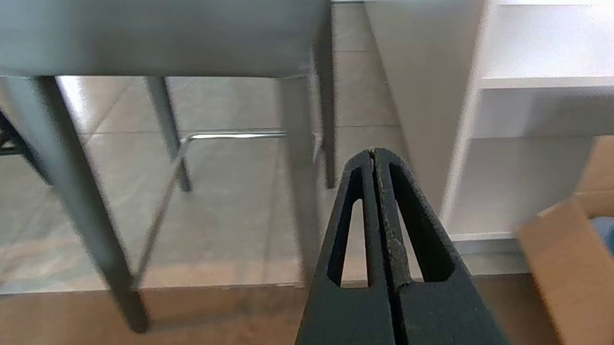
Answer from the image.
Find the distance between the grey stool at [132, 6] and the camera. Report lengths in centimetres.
Looks like 44.4 cm.
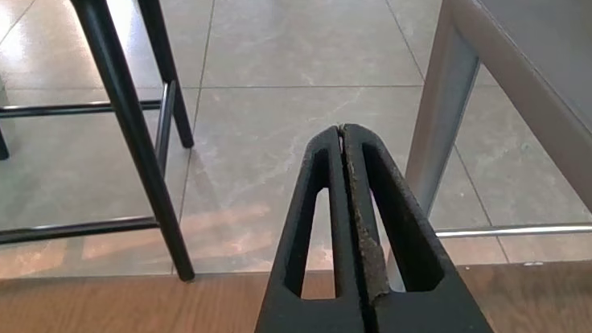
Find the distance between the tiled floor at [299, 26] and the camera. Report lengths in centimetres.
Looks like 168.9 cm.
